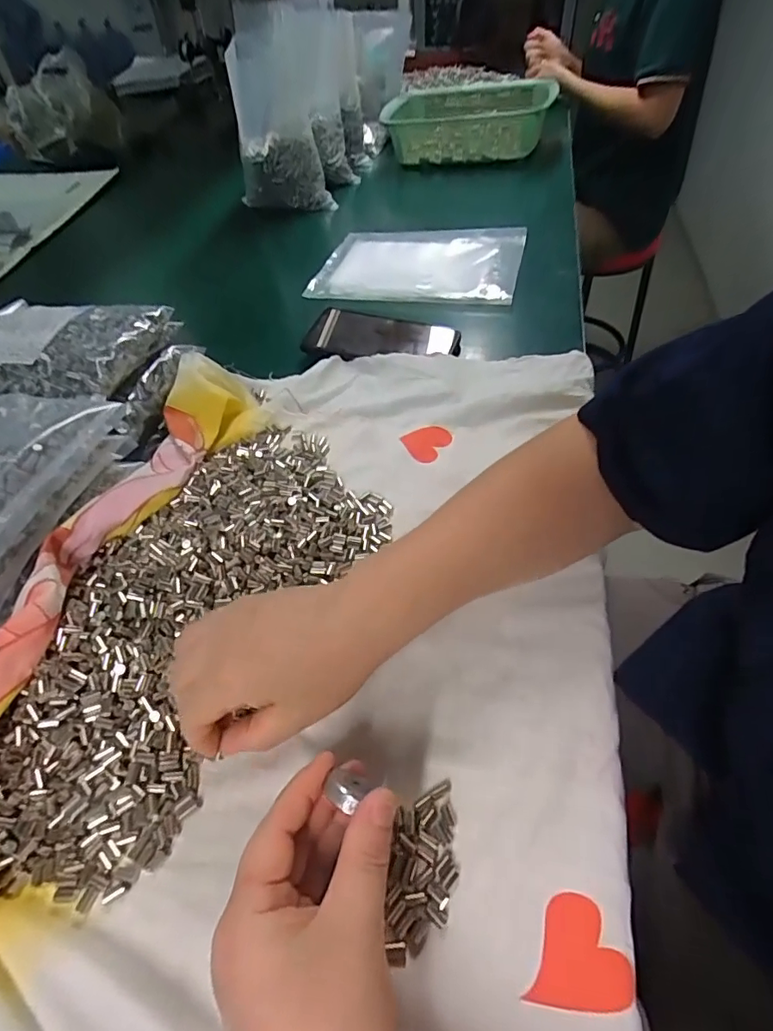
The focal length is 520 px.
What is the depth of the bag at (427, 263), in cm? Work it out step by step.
Edges: (326, 261), (520, 267)
Actual span ≈ 25.4 cm
Span in pixels = √((520 − 326)² + (267 − 261)²) = 194 px
Depth = focal length × actual span ÷ span in pixels = 520 × 25.4 ÷ 194 = 68.1 cm
